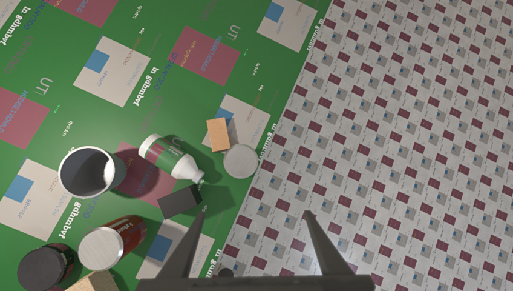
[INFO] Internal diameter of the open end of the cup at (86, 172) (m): 0.092
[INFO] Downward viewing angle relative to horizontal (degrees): 81
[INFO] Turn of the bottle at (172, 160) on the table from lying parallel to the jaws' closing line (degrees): 33
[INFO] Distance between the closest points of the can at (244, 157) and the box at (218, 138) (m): 0.006
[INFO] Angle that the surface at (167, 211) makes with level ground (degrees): 0
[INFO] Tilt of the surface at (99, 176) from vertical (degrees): 90
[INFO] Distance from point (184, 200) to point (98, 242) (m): 0.152
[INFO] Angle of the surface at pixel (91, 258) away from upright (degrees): 90
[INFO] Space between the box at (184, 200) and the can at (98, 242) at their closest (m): 0.066
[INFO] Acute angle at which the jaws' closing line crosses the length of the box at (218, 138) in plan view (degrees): 79
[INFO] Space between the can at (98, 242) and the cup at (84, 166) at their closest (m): 0.055
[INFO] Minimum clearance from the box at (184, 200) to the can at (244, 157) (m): 0.080
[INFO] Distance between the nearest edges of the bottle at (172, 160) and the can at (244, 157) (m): 0.049
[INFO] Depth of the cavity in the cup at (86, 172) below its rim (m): 0.071
